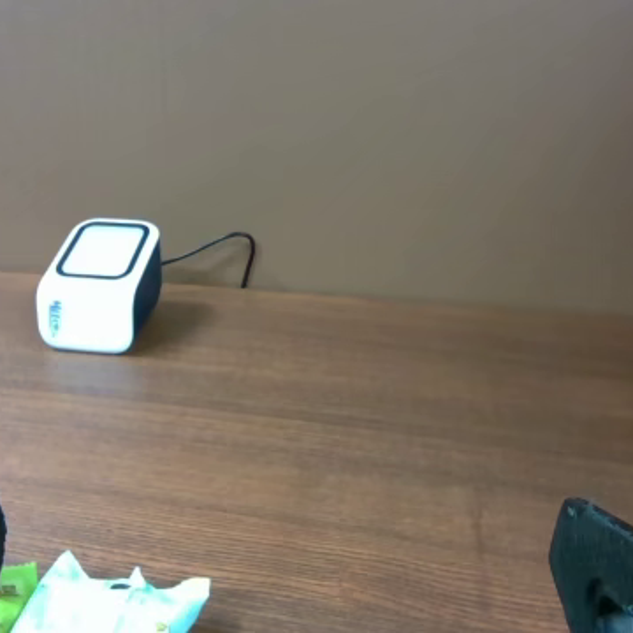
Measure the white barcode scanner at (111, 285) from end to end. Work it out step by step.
Real size ≈ 10.6 cm
Edge pixels: (40, 281), (159, 289)
Size in pixels = sqrt((159 - 40)^2 + (289 - 281)^2) = 119 px
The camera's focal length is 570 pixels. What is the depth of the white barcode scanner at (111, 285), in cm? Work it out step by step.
Distance from the camera = focal length * real size / size in pixels = 570 * 10.6 / 119 = 50.8 cm
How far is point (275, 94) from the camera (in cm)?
54.6
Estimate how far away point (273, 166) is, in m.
0.58
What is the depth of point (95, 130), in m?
0.59
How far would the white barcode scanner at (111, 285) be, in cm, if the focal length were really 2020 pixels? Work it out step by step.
Distance from the camera = focal length * real size / size in pixels = 2020 * 10.6 / 119 = 179.9 cm
